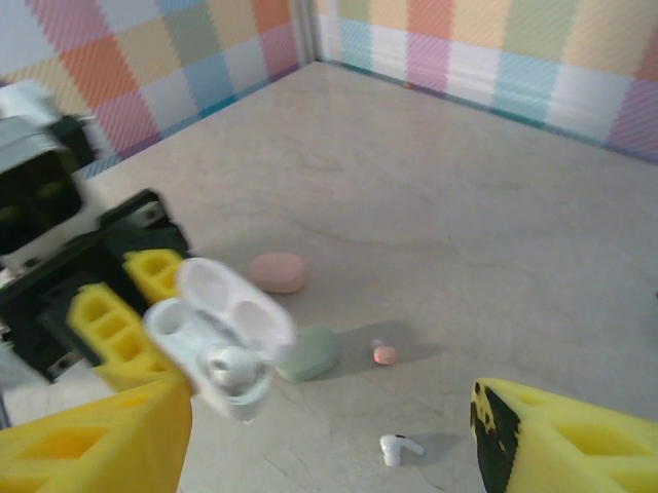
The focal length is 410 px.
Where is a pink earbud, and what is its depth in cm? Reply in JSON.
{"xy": [386, 354], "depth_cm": 35.6}
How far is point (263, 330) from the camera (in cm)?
15.7
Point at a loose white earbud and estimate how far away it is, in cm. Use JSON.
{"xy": [390, 445], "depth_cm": 30.5}
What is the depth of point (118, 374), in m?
0.159
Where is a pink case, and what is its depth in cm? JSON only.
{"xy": [279, 271], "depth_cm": 42.4}
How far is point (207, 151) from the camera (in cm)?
65.8
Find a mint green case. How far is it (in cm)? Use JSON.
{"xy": [309, 354], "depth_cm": 35.2}
